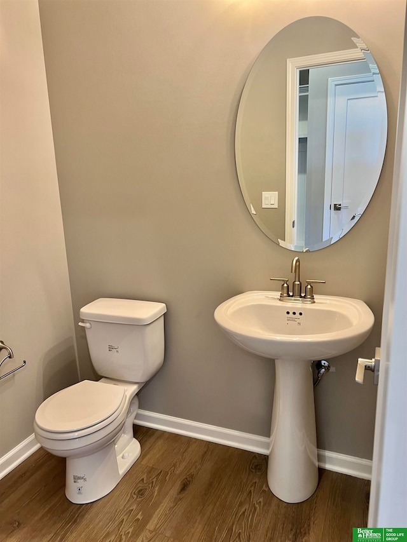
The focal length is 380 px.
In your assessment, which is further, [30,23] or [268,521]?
[30,23]

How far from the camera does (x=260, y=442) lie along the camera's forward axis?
1975 millimetres

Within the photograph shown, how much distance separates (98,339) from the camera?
1995 millimetres

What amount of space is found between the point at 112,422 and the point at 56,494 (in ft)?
1.62

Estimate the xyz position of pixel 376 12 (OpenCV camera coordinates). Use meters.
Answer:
(0.65, -0.96, 1.43)

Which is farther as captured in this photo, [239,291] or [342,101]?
[239,291]

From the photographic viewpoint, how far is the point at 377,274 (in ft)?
5.26

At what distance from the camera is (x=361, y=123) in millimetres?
1518

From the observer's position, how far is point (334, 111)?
1.56m

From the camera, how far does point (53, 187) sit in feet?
7.00

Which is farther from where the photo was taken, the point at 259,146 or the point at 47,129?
the point at 47,129

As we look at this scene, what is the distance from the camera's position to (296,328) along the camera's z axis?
5.43 ft

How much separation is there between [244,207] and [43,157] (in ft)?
3.71

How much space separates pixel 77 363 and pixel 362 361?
1.97 metres

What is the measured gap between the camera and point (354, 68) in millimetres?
1493

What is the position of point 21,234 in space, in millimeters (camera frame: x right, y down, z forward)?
(-930, -185, 1961)

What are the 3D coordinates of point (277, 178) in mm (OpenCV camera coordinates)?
(328, -410, 1698)

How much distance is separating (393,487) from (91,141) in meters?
1.99

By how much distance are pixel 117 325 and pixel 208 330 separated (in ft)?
1.50

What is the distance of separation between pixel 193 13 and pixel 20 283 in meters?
1.52

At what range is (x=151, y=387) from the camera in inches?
86.4
